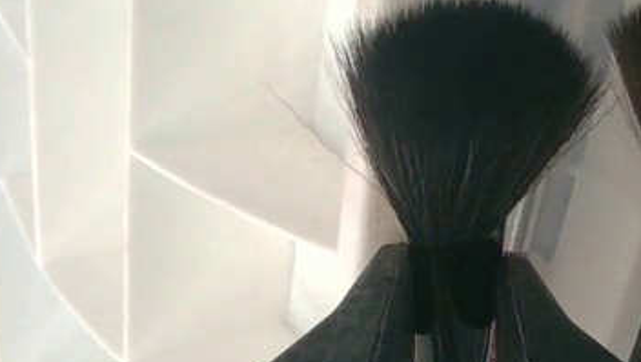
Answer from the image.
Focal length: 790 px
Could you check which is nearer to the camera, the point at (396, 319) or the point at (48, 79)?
The point at (396, 319) is closer.
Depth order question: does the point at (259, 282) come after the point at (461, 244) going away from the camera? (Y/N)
Y
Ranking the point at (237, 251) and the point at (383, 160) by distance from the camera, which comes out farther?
The point at (237, 251) is farther.
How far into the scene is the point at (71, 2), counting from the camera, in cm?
Roughly 20.1 centimeters from the viewpoint.
